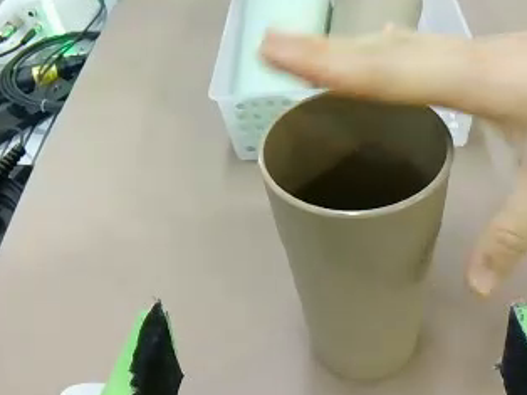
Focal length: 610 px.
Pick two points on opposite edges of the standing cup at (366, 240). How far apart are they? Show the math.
True size ~ 7.1 cm
Opposite edges: (277, 229), (434, 249)
Size in pixels = sqrt((434 - 277)**2 + (249 - 229)**2) = 158 px
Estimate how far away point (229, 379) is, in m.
0.35
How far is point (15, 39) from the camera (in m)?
0.92
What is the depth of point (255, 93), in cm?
46.4
